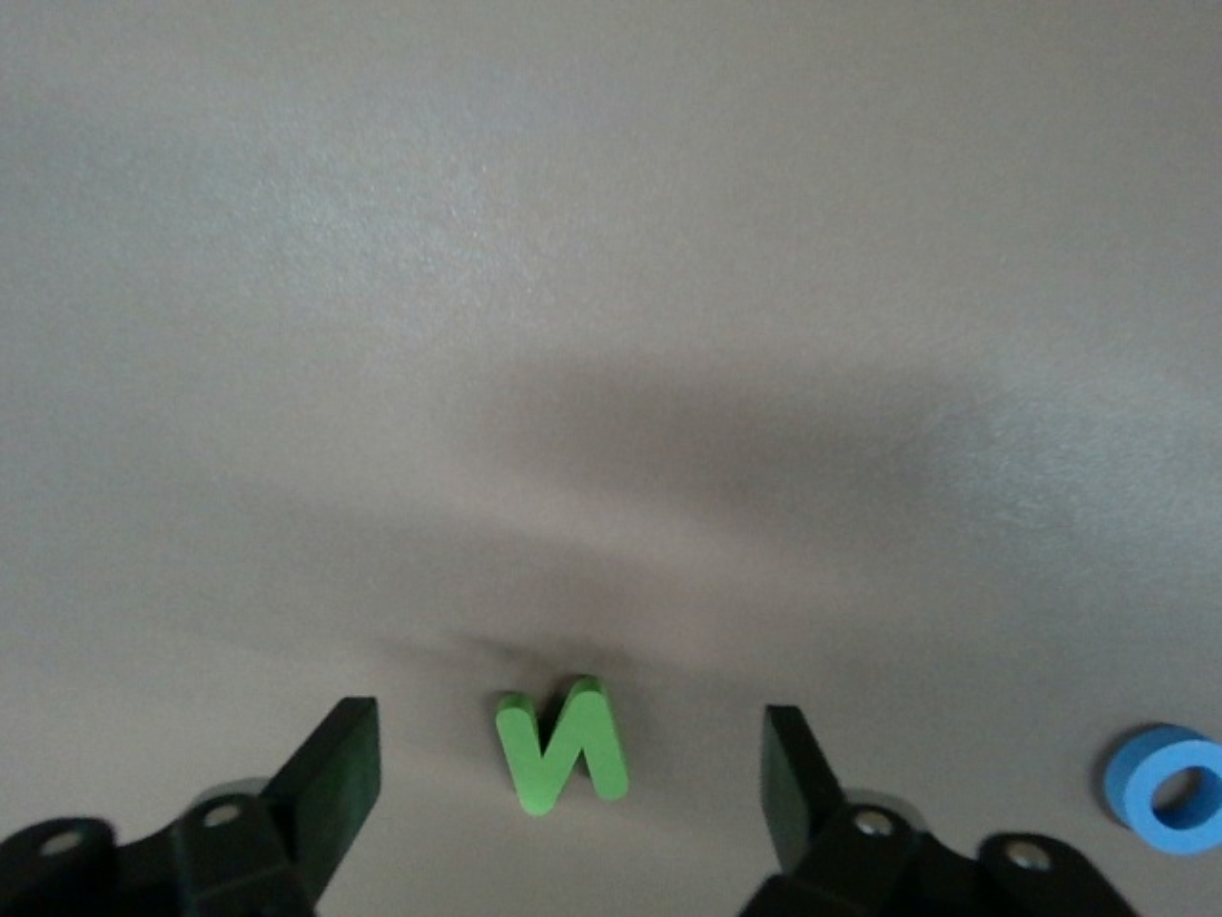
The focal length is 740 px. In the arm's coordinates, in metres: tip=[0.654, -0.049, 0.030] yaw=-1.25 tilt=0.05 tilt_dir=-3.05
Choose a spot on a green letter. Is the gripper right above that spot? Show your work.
Green letter: pixel (541, 772)
Spot straight below the gripper: (578, 692)
Offset right in the picture ≈ -0.011 m
Offset up in the picture ≈ -0.024 m
Picture right, in the arm's axes = (cos(yaw), sin(yaw)) = (cos(-1.25), sin(-1.25)) = (0.315, -0.949)
Picture up, in the arm's axes = (-sin(yaw), cos(yaw)) = (0.949, 0.315)
Move = offset right * picture right + offset up * picture up = -0.011 * (0.315, -0.949) + (-0.024) * (0.949, 0.315) = (-0.026, 0.003) m
New position = tip + move = (0.654, -0.049) + (-0.026, 0.003) = (0.628, -0.046) m
Distance to move = sqrt((-0.026)^2 + 0.003^2) = 0.026 m
Lined up (within 0.02 m)? 0.026 >= 0.02, so no
